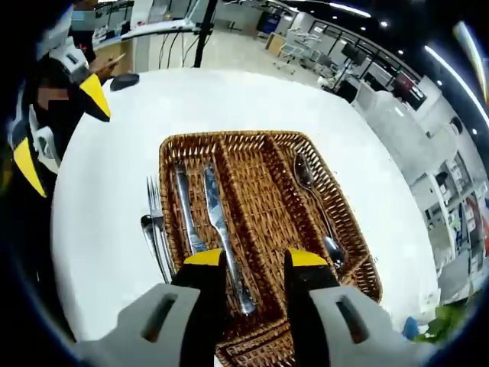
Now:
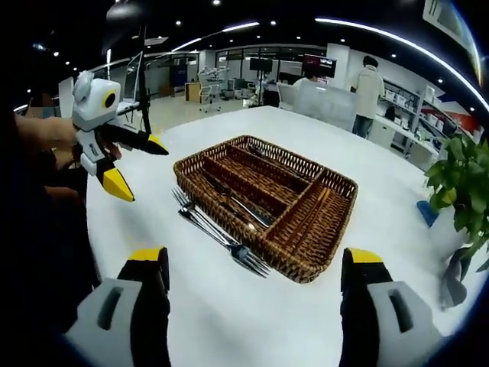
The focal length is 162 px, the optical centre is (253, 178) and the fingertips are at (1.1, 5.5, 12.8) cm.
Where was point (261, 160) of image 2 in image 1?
[297, 192]
